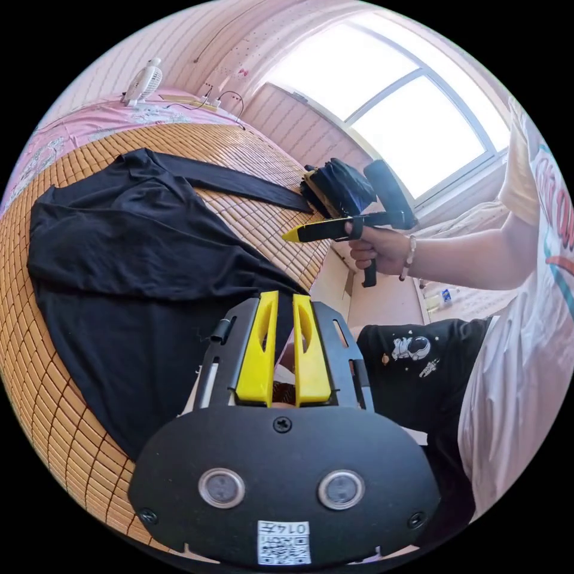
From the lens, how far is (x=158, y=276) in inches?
8.84

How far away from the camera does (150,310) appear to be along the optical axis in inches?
8.05

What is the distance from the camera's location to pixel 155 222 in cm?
23.7
